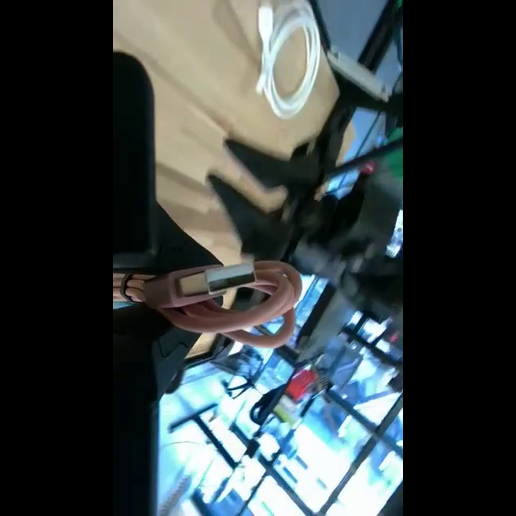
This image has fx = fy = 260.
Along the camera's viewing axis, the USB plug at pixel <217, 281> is 0.07 metres out.
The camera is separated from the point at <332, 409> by 3.49 metres.
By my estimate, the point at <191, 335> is 0.07 metres from the camera.
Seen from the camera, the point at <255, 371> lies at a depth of 3.57 metres.
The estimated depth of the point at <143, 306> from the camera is 0.08 metres.
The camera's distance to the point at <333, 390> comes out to 3.47 metres.
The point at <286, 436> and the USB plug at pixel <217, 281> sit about 4.36 metres from each other.
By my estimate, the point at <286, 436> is 3.66 metres from the camera.
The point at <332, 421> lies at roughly 3.48 metres from the camera.
